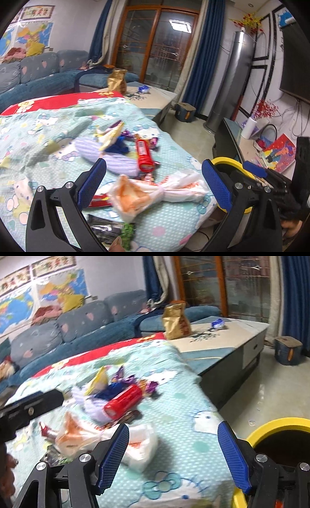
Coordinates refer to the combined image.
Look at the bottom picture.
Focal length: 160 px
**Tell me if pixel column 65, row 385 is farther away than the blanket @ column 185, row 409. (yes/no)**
yes

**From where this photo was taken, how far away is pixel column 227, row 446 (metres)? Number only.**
0.089

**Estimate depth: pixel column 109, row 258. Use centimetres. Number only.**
256.0

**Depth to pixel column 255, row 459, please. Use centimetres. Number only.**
6.5

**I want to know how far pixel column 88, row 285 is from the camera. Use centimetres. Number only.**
255.3

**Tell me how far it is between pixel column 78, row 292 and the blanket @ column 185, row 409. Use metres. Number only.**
3.195

